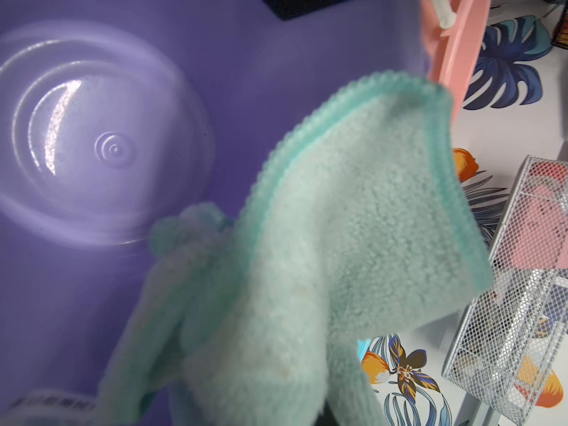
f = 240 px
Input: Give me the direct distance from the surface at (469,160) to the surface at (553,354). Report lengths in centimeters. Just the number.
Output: 37.7
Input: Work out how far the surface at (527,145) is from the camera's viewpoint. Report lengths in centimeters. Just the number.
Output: 51.8
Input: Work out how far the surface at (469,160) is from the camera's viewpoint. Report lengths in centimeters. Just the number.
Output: 57.5
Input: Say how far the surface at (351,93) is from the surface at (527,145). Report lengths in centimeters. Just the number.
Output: 69.6
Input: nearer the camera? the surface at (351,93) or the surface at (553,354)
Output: surface at (351,93)
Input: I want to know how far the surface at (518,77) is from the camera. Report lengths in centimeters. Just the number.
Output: 55.2
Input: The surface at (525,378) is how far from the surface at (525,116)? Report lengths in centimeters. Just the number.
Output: 49.0
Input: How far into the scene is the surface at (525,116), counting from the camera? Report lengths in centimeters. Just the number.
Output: 53.0
